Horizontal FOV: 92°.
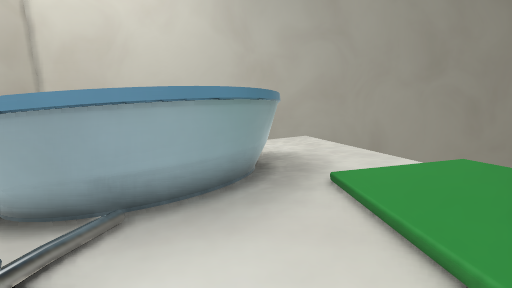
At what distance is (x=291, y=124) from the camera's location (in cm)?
168.1

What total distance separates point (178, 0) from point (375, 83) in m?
1.39

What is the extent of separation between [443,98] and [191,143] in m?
2.00

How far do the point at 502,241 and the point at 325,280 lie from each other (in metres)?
0.11

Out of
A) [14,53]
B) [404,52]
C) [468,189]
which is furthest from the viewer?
[404,52]

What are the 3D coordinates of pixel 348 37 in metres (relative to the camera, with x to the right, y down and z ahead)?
(0.613, -0.705, 1.649)

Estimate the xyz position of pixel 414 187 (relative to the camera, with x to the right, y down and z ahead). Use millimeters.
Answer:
(166, 46, 261)

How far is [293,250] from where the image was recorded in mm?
188

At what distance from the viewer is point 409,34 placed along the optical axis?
1.67 meters

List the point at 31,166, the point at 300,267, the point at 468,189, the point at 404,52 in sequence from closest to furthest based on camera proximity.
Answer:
the point at 300,267
the point at 468,189
the point at 31,166
the point at 404,52

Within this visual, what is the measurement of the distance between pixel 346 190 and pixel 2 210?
437mm

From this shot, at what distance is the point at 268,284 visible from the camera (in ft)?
0.50

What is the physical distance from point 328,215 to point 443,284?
4.44 inches

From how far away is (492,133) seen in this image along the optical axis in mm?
1767

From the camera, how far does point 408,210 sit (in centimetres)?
20.6

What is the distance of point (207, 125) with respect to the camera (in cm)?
31.5

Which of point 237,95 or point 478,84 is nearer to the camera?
point 237,95

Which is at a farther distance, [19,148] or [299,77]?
[299,77]

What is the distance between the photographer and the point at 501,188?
0.766ft

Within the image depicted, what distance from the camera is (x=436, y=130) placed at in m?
1.74

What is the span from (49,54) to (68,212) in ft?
5.78

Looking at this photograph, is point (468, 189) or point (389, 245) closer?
point (389, 245)

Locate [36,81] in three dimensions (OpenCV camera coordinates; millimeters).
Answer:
(-1373, -391, 1557)
